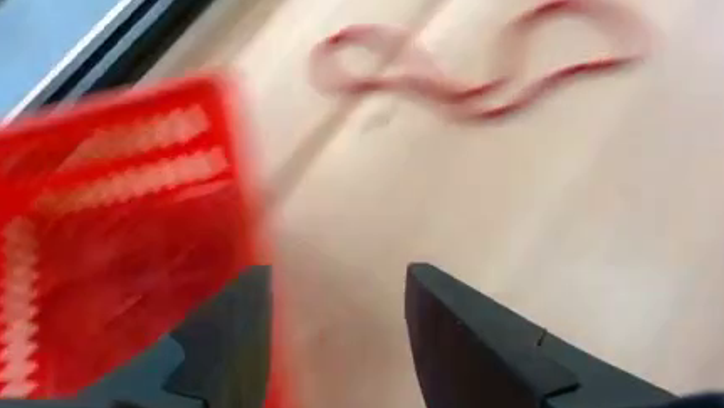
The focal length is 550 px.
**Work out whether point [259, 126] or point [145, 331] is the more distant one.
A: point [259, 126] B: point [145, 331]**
A

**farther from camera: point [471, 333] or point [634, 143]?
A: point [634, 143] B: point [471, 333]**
A

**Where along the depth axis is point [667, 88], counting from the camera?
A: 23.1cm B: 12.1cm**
A

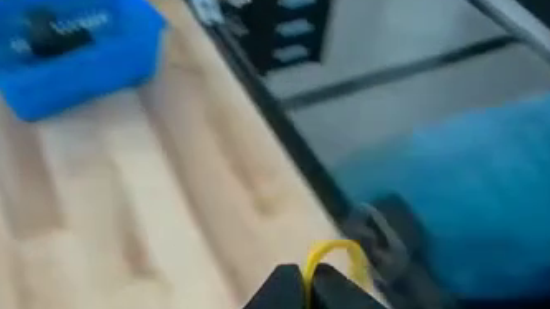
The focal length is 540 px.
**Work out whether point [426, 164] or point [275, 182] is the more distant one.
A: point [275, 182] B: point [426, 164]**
B

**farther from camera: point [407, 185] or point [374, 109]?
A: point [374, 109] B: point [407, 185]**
A

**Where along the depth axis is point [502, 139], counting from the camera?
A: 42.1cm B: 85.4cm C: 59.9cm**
C

